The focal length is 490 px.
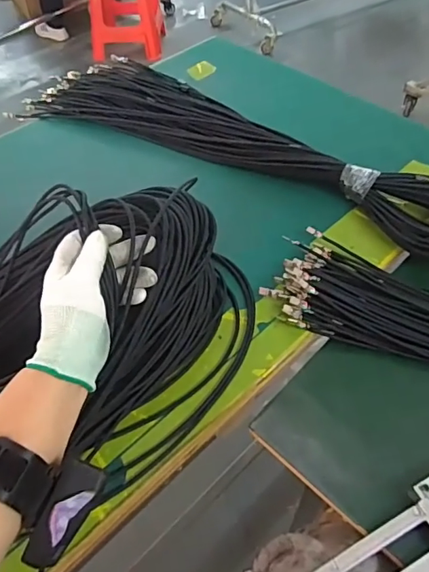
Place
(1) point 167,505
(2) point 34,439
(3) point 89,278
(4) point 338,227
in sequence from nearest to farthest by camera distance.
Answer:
(2) point 34,439 → (3) point 89,278 → (4) point 338,227 → (1) point 167,505

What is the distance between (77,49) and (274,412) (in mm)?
2587

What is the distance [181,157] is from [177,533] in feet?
2.662

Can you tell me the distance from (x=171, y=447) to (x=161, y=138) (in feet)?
1.528

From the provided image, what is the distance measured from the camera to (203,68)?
89.5 centimetres

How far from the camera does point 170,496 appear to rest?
110.7 cm

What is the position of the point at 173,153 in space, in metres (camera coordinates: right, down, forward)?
(-0.062, -0.201, 0.722)

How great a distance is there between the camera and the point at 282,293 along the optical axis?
22.09 inches

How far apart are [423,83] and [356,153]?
1490 millimetres

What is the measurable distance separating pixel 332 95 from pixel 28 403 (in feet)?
2.500

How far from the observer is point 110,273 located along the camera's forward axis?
1.461ft

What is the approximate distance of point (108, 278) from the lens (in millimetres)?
445

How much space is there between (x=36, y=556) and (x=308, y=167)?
548 millimetres

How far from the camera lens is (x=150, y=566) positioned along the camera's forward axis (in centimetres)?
106.7

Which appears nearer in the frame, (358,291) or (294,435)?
(294,435)

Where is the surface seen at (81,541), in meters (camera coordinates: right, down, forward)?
(-0.111, 0.208, 0.418)

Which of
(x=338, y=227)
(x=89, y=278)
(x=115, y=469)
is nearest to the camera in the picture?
(x=89, y=278)

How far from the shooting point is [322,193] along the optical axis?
0.673 m

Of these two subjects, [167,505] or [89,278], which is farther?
[167,505]

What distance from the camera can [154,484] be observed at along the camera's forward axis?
458mm

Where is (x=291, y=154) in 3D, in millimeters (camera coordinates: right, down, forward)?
(110, -191, 695)

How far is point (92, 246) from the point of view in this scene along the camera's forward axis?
16.73 inches

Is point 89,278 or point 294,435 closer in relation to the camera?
point 89,278
